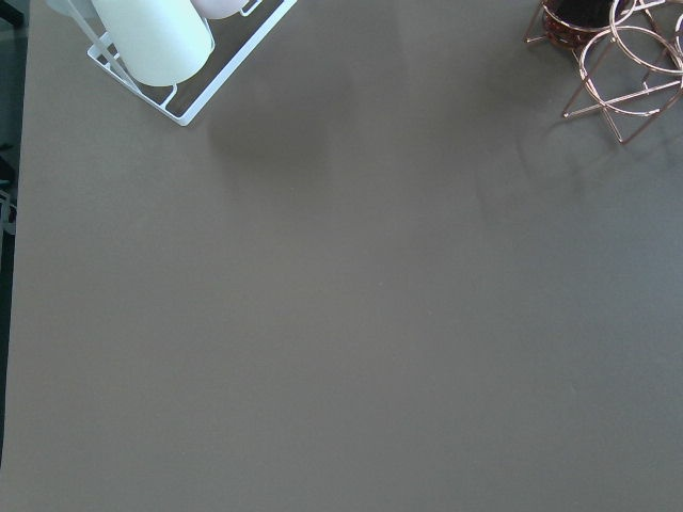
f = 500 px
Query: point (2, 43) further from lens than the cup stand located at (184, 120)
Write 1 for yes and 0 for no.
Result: 1
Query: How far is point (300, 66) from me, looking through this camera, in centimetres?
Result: It's about 50.3 centimetres away.
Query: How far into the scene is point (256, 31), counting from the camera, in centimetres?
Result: 51.3 centimetres, roughly.
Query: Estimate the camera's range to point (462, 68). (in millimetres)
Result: Point (462, 68) sits about 492 millimetres away.
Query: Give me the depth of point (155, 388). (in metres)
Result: About 0.433 metres.
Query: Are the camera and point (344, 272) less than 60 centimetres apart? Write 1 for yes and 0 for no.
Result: 1
